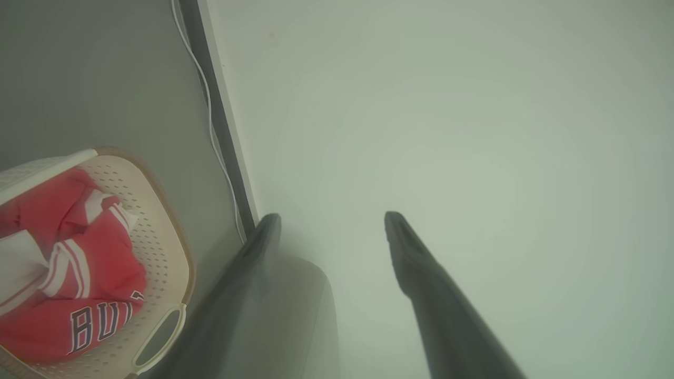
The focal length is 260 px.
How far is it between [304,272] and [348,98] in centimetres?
48.7

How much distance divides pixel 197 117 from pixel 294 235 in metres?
0.464

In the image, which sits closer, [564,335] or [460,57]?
[460,57]

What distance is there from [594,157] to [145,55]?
99.4cm

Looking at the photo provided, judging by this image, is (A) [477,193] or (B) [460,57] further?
(A) [477,193]

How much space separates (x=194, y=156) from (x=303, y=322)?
496 mm

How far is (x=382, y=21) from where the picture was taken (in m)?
0.517

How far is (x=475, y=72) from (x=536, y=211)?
399 mm

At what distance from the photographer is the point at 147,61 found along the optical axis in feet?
1.617

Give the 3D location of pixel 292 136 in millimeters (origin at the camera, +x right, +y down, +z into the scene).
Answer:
(-130, -180, 693)

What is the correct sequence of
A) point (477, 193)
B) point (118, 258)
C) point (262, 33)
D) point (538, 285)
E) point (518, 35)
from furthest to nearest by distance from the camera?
point (538, 285) > point (477, 193) > point (262, 33) > point (518, 35) > point (118, 258)

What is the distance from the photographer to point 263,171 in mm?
776

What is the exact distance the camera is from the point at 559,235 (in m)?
0.681

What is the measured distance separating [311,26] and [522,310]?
3.479 ft

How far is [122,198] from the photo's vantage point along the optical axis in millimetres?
374

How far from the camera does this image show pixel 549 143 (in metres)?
0.571

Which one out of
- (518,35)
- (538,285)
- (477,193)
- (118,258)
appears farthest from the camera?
(538,285)

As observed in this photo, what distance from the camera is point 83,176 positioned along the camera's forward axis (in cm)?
33.3

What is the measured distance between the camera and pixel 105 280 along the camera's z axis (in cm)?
36.1

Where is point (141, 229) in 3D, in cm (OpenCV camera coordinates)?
(-32.7, 4.4, 40.8)

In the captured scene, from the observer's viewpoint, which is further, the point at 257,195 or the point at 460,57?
the point at 257,195

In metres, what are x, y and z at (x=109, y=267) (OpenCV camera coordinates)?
(-0.340, 0.096, 0.359)

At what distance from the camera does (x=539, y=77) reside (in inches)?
20.07
